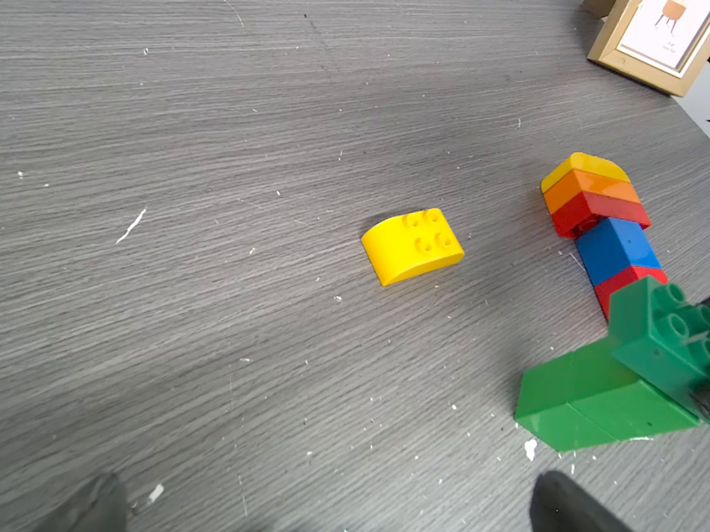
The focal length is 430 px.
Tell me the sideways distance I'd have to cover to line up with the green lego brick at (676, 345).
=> Just about 13.3 cm to the right.
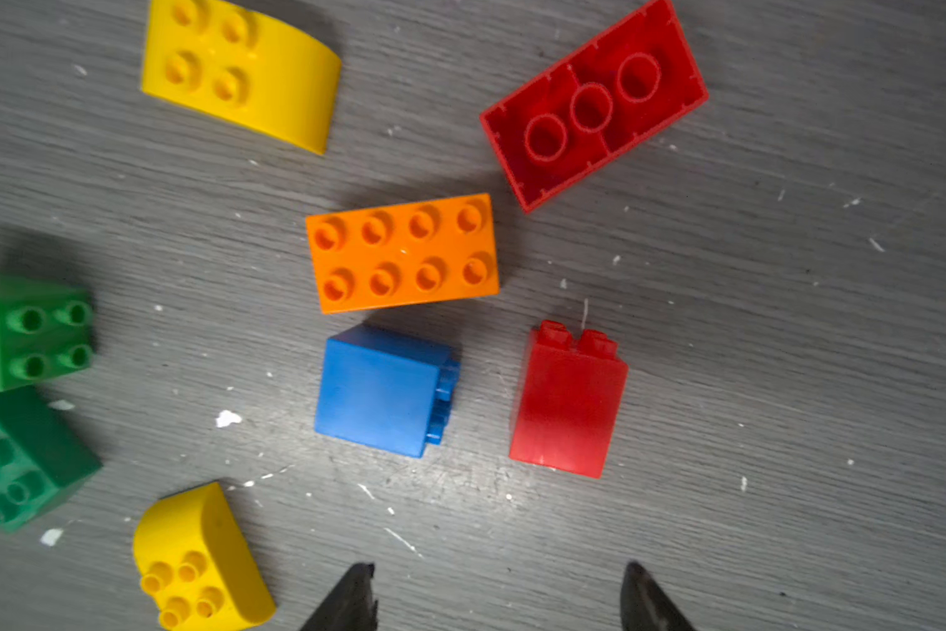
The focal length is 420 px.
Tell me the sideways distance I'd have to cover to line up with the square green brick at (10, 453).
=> Just about 19.1 cm to the left.
